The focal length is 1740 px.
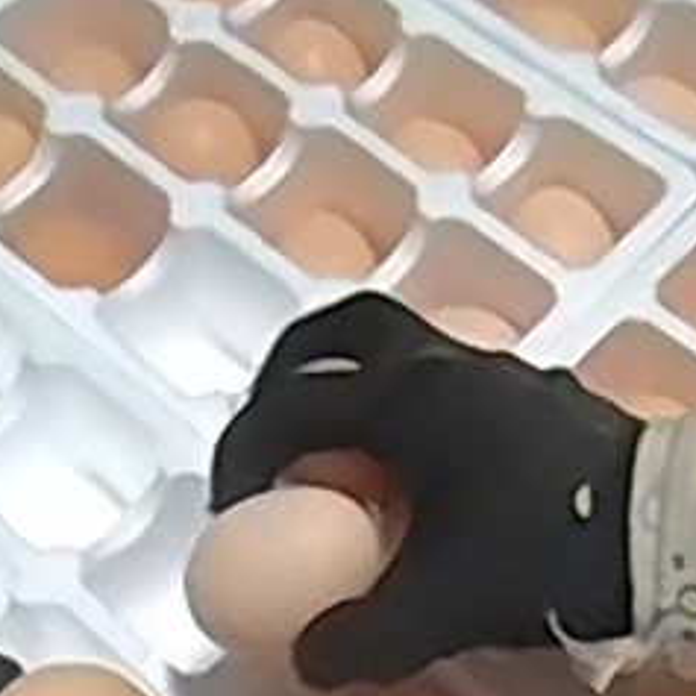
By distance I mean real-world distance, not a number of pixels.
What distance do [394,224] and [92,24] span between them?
0.450 feet

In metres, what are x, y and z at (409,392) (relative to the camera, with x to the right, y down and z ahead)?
(0.015, 0.011, 0.418)

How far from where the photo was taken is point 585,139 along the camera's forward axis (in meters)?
0.60

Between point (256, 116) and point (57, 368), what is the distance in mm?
136

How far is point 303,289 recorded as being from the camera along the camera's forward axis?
565 mm

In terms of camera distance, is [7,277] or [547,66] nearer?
[7,277]

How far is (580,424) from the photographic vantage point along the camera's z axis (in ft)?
1.30

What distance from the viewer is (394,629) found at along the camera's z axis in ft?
1.35

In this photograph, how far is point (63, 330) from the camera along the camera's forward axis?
541 millimetres

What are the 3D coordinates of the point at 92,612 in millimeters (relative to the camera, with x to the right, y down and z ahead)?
(-72, 74, 484)

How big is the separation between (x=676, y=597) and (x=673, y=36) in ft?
1.02

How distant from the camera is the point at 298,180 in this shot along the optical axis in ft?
1.99

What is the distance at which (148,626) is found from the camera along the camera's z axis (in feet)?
1.58

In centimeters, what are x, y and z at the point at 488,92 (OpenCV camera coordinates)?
(4.9, -8.9, 61.9)

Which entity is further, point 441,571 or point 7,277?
point 7,277

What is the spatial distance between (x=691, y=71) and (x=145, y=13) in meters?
0.20

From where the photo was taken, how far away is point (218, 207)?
57.3 cm

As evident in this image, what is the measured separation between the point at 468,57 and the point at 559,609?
282mm

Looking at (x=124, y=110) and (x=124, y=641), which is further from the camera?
(x=124, y=110)

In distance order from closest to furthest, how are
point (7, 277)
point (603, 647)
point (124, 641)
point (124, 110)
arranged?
point (603, 647) < point (124, 641) < point (7, 277) < point (124, 110)

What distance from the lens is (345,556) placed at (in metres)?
0.42

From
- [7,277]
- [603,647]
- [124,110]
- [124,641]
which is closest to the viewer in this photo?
[603,647]

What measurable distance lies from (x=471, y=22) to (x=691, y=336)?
0.15 m
